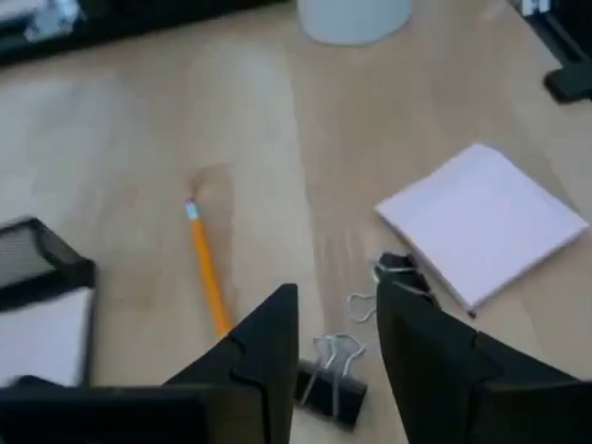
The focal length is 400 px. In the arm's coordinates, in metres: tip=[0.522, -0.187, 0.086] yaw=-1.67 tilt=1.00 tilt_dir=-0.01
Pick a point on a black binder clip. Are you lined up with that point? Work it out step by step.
Black binder clip: at (329, 378)
Where the gripper would land if lowered straight down: (348, 377)
Offset right in the image: about -0.008 m
Offset up in the image: about 0.000 m
Image right, in the arm's axes = (cos(yaw), sin(yaw)) = (cos(-1.67), sin(-1.67)) = (-0.099, -0.995)
Image up, in the arm's axes = (-sin(yaw), cos(yaw)) = (0.995, -0.099)
Move = offset right * image right + offset up * image up = -0.008 * (-0.099, -0.995) + 0.000 * (0.995, -0.099) = (0.001, 0.008) m
Target = tip + move = (0.522, -0.187) + (0.001, 0.008) = (0.523, -0.179) m
Distance to move = sqrt(0.001^2 + 0.008^2) = 0.008 m
Lined up (within 0.02 m)? 0.008 < 0.02, so yes
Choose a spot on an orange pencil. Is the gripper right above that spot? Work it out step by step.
Orange pencil: at (207, 268)
Where the gripper would land if lowered straight down: (348, 377)
Offset right in the image: about -0.072 m
Offset up in the image: about 0.062 m
Image right, in the arm's axes = (cos(yaw), sin(yaw)) = (cos(-1.67), sin(-1.67)) = (-0.099, -0.995)
Image up, in the arm's axes = (-sin(yaw), cos(yaw)) = (0.995, -0.099)
Move = offset right * image right + offset up * image up = -0.072 * (-0.099, -0.995) + 0.062 * (0.995, -0.099) = (0.069, 0.066) m
Target = tip + move = (0.522, -0.187) + (0.069, 0.066) = (0.591, -0.121) m
Distance to move = sqrt(0.069^2 + 0.066^2) = 0.095 m
Lined up (within 0.02 m)? 0.095 >= 0.02, so no
